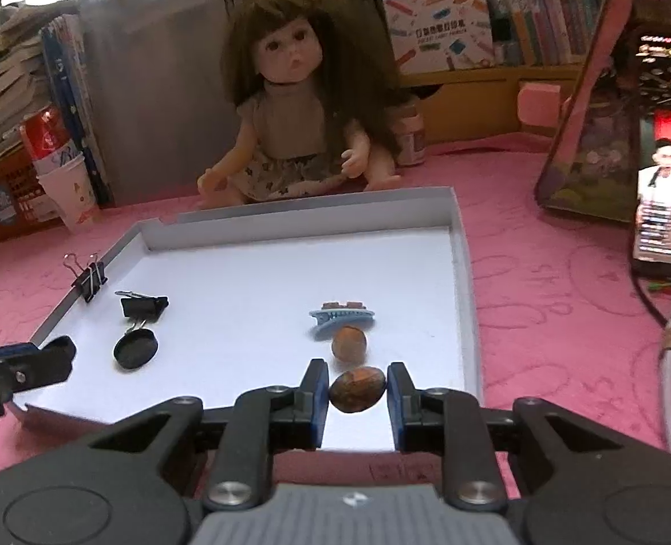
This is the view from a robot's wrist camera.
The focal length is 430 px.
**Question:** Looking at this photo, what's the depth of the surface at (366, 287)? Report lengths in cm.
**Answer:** Approximately 29.4 centimeters.

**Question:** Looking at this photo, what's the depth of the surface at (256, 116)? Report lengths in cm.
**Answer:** Approximately 43.1 centimeters.

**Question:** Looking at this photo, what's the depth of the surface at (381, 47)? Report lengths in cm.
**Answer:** Approximately 41.0 centimeters.

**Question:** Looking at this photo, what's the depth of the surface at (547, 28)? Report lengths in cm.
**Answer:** Approximately 40.0 centimeters.

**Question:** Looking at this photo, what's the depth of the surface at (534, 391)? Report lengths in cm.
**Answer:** Approximately 19.6 centimeters.

